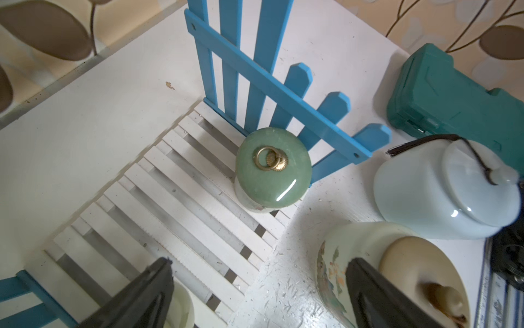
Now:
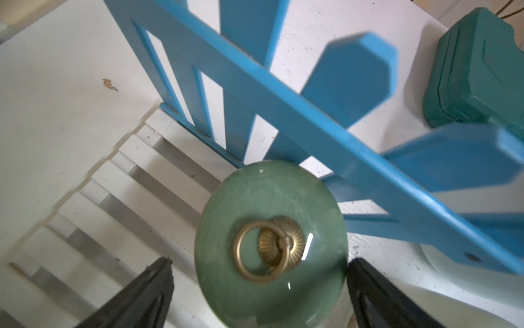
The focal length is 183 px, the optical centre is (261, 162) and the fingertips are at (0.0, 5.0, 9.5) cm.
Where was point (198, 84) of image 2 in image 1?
[235, 81]
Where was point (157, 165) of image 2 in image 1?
[200, 134]
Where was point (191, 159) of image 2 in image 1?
[222, 133]
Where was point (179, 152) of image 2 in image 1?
[215, 128]
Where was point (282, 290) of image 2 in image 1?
[274, 176]
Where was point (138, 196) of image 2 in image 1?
[190, 152]
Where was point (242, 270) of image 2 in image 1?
[258, 165]
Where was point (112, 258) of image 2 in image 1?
[176, 186]
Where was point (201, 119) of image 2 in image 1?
[230, 107]
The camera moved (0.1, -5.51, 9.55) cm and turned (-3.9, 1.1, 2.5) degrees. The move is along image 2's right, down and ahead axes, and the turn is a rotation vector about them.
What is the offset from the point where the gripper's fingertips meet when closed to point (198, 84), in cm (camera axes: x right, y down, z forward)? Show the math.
In image 1: (235, 81)
Lens distortion: small
Without the rotation = (235, 81) rotated by (3.9, -1.1, -2.5) degrees = (227, 67)
Shift in x = 227 - 198 = 29 px
Pixels from centre = 227 - 261 = -34 px
Depth = (focal length * move right - pixels from centre * move ahead) / shift = (183 * 0.1 - (-34) * 9.55) / 29 = (18.3 - (-324.7)) / 29 = 343 / 29 = 11.8 cm
Right of the camera ~ -4.1 cm
Down from the camera ~ -4.8 cm
Offset = (right, down, depth) - fingertips = (-4.1, -4.8, 11.8) - (0.0, 5.0, 9.5) = (-4.1, -9.8, 2.3) cm
Between the fingers? no
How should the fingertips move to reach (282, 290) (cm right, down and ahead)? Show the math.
In image 1: (274, 176)
Lens distortion: small
Without the rotation = (274, 176) rotated by (3.9, -1.1, -2.5) degrees = (271, 163)
Shift in y = 163 - 290 = -127 px
Pixels from centre = 163 - 162 = 1 px
Depth = (focal length * move down - pixels from centre * move ahead) / shift = (183 * (-5.51) - 1 * 9.55) / (-127) = (-1008.33 - 9.55) / (-127) = -1017.88 / (-127) = 8.0 cm
Right of the camera ~ 0.9 cm
Down from the camera ~ 5.2 cm
Offset = (right, down, depth) - fingertips = (0.9, 5.2, 8.0) - (0.0, 5.0, 9.5) = (0.9, 0.2, -1.5) cm
Between the fingers? yes
